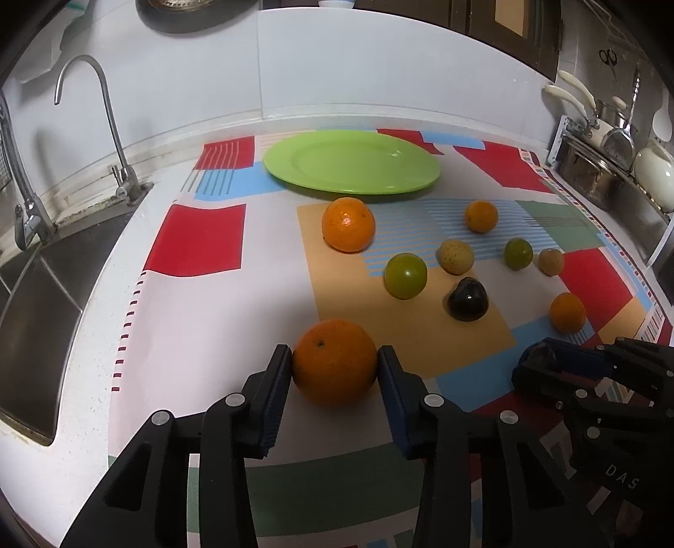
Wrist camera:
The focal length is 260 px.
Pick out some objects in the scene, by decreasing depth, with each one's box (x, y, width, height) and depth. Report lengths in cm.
- green plate: [264, 130, 176, 65]; 30.5 cm
- metal faucet: [54, 54, 88, 149]; 27.2 cm
- green round fruit: [504, 237, 29, 34]; 17.7 cm
- yellow-brown round fruit: [538, 248, 26, 29]; 17.5 cm
- yellow-brown round fruit: [437, 239, 37, 37]; 17.0 cm
- green round fruit: [384, 253, 44, 47]; 15.3 cm

